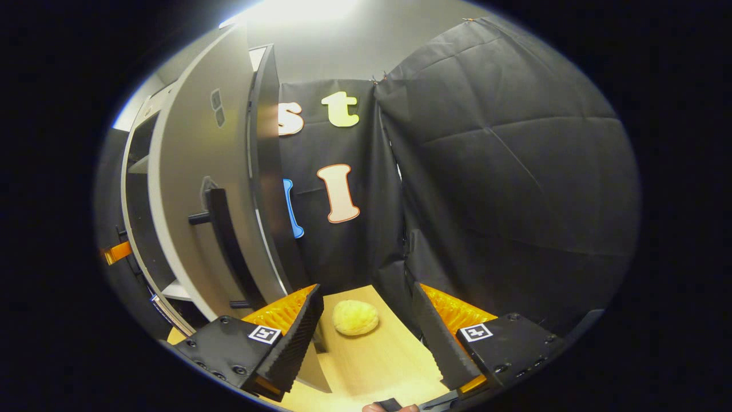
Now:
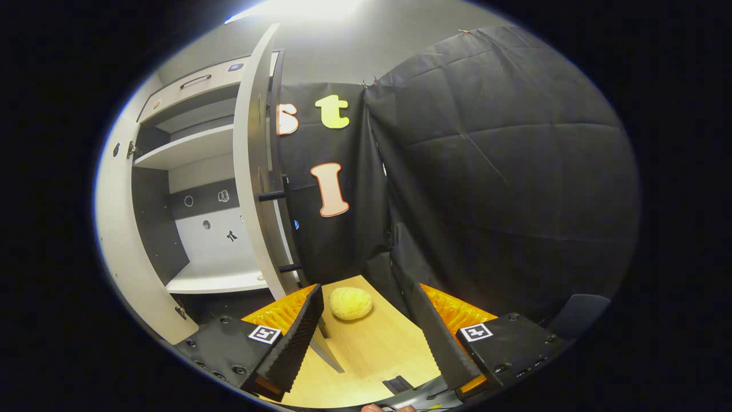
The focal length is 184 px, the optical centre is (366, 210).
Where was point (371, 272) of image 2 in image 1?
[383, 281]
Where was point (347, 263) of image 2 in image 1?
[357, 272]
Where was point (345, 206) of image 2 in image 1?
[355, 211]
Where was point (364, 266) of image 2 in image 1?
[376, 275]
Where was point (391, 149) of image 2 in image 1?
[405, 147]
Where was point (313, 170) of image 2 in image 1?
[320, 173]
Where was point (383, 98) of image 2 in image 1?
[394, 93]
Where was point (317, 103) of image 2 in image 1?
[323, 100]
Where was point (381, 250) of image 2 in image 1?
[395, 258]
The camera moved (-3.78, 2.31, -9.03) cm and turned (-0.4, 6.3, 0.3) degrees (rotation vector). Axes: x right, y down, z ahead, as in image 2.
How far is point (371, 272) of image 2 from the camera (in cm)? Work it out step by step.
Match in image 1: (383, 281)
Lens distortion: too large to triangulate
Depth: about 110.1 cm
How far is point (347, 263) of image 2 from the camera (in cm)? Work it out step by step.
Match in image 1: (357, 272)
Lens distortion: too large to triangulate
Depth: about 104.9 cm
